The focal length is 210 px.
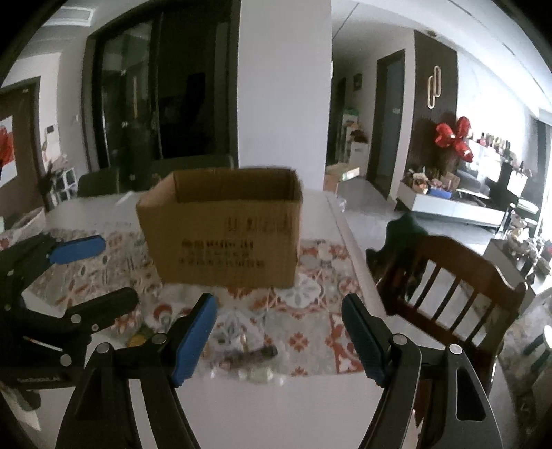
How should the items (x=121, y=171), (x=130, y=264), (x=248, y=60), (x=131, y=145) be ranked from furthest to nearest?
1. (x=121, y=171)
2. (x=131, y=145)
3. (x=248, y=60)
4. (x=130, y=264)

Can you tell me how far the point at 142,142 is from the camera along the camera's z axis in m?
1.40

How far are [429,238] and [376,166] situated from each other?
3.15m

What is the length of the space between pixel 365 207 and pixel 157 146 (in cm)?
228.6

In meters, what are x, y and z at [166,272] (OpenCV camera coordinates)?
(-0.186, 0.058, 0.315)

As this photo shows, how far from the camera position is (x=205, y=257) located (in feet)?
0.96

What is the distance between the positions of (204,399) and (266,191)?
0.35 metres

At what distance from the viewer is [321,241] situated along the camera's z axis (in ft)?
1.47

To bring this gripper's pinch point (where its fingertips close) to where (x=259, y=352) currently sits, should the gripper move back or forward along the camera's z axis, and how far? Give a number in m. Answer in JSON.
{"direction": "forward", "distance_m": 0.098}

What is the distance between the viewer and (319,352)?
241 millimetres

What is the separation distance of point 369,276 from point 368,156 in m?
3.41

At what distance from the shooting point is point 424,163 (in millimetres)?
1981

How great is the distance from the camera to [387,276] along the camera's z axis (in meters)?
0.43

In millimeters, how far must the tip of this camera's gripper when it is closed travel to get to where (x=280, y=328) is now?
168

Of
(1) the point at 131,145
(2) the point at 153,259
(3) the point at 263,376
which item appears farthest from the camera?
(1) the point at 131,145

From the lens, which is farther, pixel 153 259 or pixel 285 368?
pixel 153 259

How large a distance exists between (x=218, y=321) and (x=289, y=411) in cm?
15.9

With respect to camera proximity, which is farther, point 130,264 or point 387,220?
point 387,220

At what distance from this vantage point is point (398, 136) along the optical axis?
86.75 inches

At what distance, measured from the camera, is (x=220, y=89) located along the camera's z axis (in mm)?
1208

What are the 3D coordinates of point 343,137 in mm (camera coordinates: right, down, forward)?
(1158, -1800, 3408)

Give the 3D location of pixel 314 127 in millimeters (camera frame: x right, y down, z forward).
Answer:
(229, -726, 1258)

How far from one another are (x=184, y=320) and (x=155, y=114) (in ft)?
5.92

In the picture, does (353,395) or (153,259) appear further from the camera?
(153,259)

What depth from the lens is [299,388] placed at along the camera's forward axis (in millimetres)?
200

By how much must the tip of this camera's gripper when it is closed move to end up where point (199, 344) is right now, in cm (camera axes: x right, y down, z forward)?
(-3.9, 1.4, -4.1)

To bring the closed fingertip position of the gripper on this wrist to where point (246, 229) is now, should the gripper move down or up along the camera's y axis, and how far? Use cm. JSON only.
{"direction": "up", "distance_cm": 4.7}
